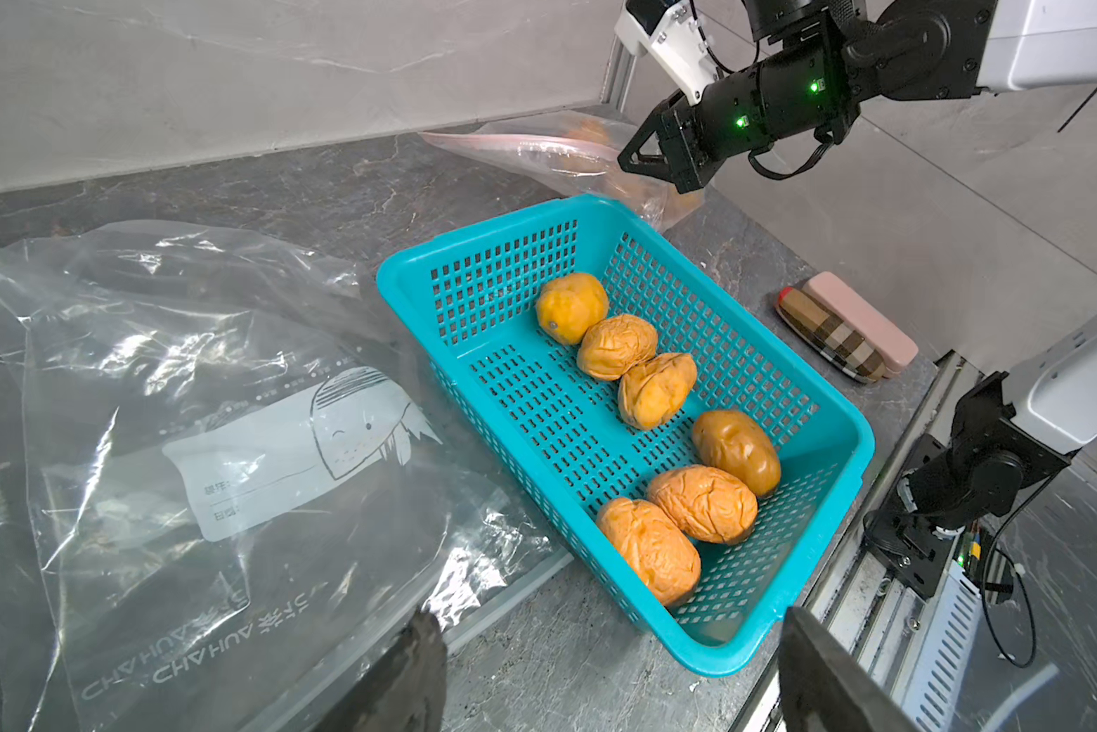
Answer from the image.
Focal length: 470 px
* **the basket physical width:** 35.7 centimetres.
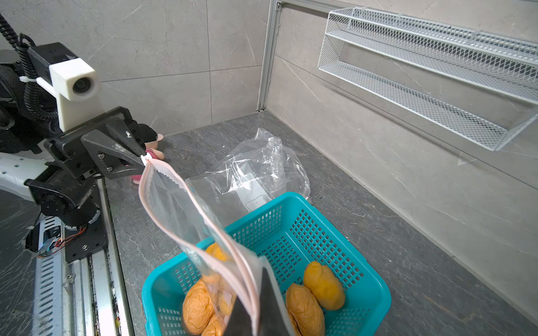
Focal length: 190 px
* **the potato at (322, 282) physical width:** 5.4 centimetres.
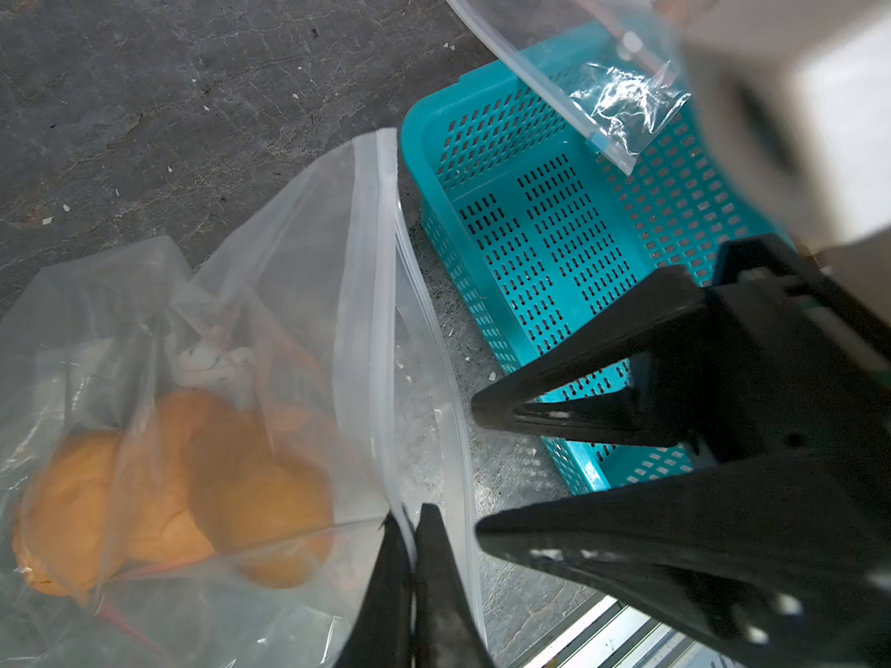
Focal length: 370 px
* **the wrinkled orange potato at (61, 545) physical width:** 5.8 centimetres.
